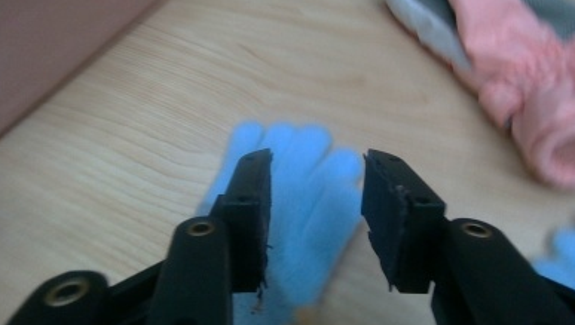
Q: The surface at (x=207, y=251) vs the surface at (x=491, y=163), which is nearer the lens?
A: The surface at (x=207, y=251).
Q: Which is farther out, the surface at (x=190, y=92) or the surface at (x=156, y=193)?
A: The surface at (x=190, y=92).
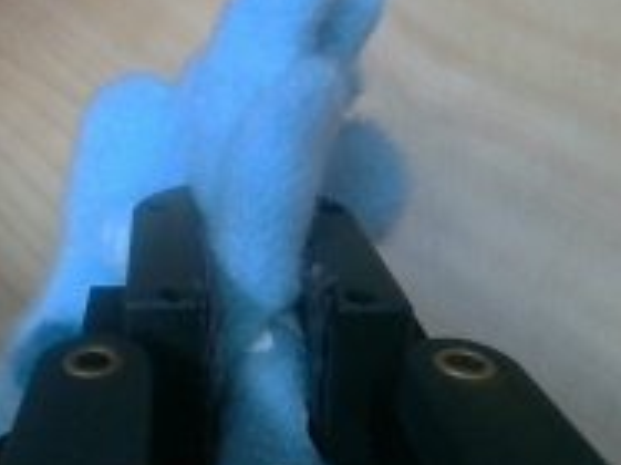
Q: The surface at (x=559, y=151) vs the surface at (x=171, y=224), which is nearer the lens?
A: The surface at (x=171, y=224).
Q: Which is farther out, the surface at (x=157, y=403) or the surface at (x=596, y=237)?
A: The surface at (x=596, y=237).
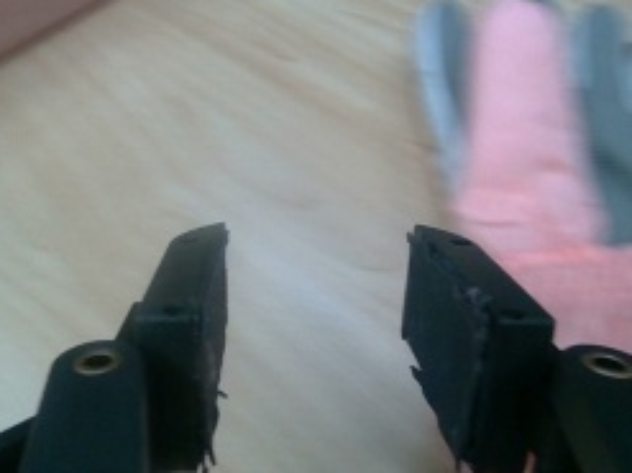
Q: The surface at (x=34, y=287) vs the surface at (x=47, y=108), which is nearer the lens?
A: The surface at (x=34, y=287).
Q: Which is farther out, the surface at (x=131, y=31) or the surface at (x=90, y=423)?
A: The surface at (x=131, y=31).
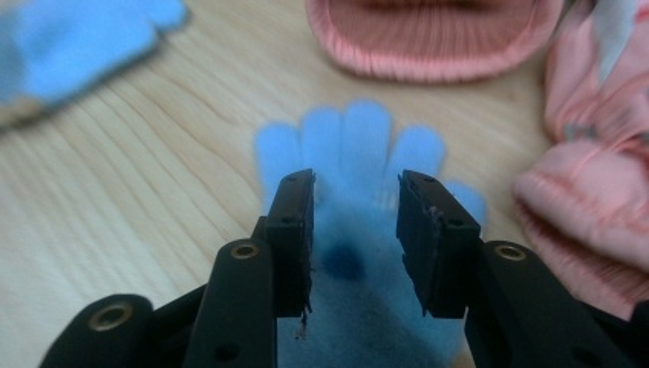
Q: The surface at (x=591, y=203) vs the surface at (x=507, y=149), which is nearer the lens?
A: The surface at (x=591, y=203).
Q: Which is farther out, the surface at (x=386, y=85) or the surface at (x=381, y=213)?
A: The surface at (x=386, y=85).
